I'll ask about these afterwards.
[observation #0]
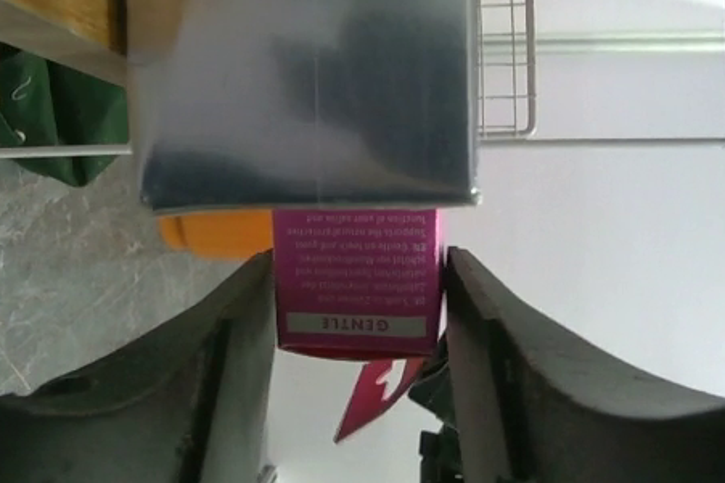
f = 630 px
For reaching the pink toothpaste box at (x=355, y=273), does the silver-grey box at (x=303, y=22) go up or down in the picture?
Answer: down
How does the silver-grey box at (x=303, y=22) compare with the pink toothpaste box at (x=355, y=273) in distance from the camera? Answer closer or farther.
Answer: closer
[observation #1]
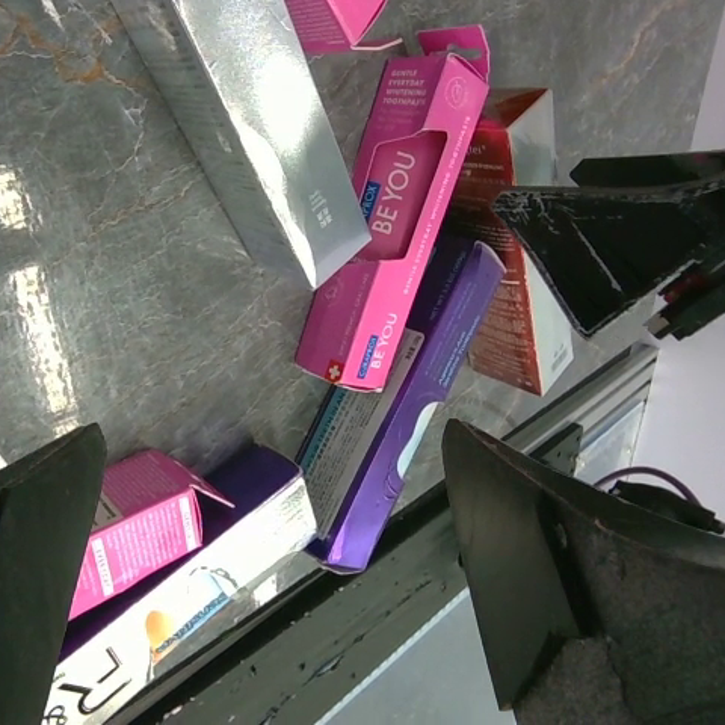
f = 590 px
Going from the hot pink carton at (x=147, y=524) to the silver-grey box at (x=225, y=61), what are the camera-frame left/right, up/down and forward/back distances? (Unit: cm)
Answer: 3.5 cm to the right, 15.9 cm up, 4.7 cm back
